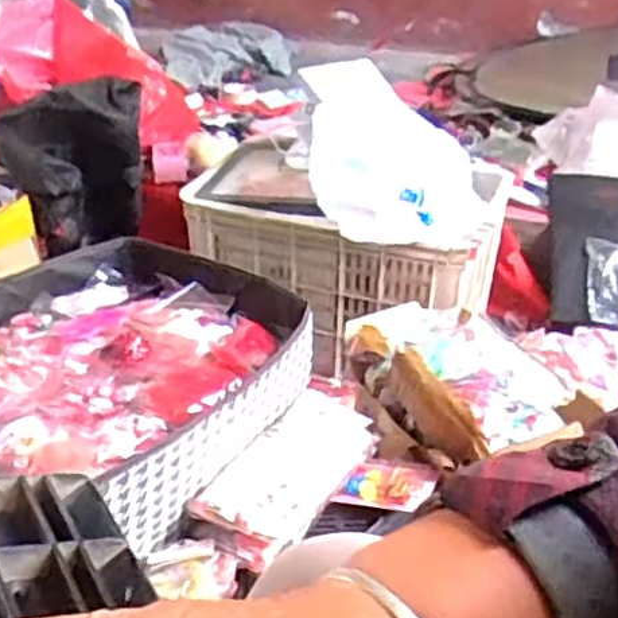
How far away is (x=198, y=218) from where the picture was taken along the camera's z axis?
1.408 m

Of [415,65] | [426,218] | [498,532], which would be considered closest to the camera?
[498,532]

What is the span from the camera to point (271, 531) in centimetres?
79.3

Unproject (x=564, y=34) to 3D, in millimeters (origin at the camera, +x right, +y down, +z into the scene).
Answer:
(756, -802, 2552)

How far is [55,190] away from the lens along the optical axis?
5.013ft

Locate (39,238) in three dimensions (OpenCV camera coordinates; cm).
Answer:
(-51.1, -13.0, 158.5)

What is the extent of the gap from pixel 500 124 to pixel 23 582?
1.807 metres

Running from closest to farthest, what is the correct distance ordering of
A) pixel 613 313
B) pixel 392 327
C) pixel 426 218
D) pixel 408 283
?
pixel 392 327
pixel 426 218
pixel 408 283
pixel 613 313

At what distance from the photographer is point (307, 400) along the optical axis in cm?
94.7

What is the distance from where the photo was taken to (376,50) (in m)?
2.798

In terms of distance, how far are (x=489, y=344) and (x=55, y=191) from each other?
2.922 ft

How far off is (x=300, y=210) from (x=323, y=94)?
7.39 inches

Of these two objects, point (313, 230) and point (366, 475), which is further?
point (313, 230)

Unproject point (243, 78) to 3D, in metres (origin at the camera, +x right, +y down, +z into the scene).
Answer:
(-0.187, -0.646, 2.434)

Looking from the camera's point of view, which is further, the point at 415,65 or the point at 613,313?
the point at 415,65

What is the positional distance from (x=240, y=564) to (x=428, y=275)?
2.160ft

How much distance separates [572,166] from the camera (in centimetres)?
179.4

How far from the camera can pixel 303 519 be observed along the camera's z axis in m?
0.817

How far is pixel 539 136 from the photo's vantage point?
184.1 centimetres

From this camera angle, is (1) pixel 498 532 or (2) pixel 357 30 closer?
(1) pixel 498 532

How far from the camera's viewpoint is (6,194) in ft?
4.813

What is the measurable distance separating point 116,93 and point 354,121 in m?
0.543

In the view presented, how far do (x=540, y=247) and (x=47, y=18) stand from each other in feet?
3.892
